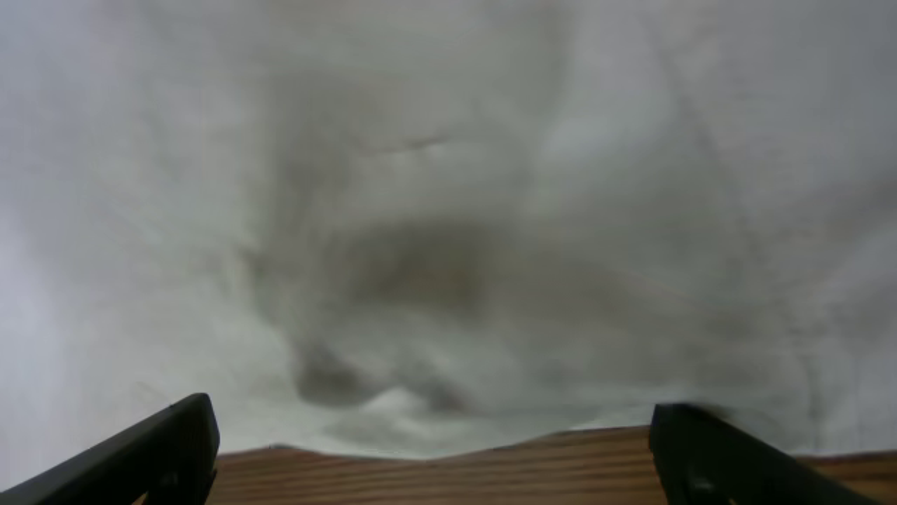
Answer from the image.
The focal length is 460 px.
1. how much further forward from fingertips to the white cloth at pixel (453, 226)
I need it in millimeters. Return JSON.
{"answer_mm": 9}
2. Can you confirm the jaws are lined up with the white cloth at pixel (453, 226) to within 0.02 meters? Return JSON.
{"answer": false}
